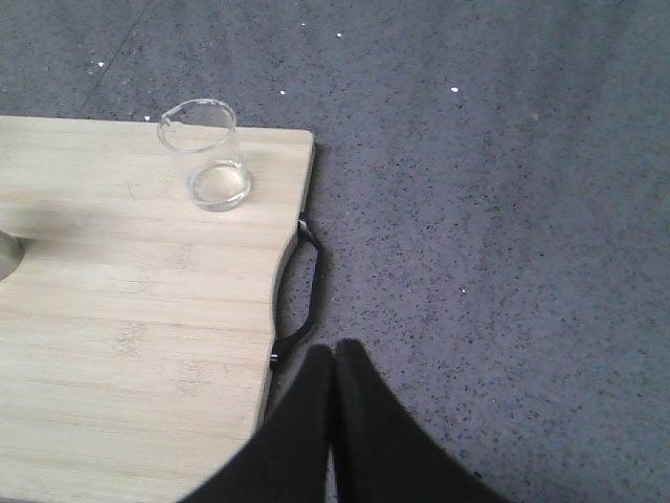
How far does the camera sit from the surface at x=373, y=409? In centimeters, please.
about 8.5 centimeters
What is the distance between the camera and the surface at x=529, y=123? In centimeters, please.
about 42.2 centimeters
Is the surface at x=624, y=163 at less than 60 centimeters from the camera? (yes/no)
yes
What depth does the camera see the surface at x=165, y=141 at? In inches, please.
about 12.6 inches
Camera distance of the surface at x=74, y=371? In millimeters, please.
about 290 millimeters
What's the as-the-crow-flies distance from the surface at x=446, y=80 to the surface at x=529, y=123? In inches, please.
about 3.4 inches
